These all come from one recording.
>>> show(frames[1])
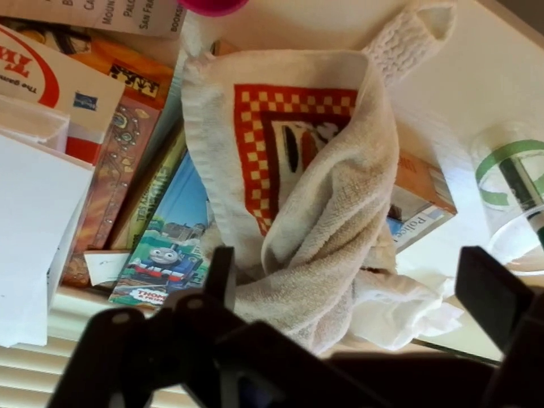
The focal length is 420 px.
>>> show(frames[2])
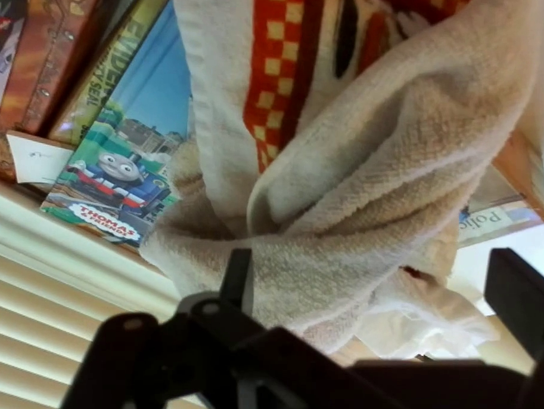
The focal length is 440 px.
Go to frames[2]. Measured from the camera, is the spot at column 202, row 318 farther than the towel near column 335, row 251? No.
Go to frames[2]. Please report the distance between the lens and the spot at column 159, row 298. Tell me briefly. Roughly 44.8 centimeters.
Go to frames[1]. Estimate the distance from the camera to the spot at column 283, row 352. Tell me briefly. Estimated at 8.8 centimeters.
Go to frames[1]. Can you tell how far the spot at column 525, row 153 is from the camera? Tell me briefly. About 34.8 centimeters.
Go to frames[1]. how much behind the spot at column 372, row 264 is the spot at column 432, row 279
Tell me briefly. Close to 23.8 centimeters.
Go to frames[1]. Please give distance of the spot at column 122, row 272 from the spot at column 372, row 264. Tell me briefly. Roughly 26.1 centimeters in a straight line.
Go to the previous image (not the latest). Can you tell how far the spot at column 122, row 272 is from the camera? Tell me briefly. I'd estimate 42.8 centimeters.
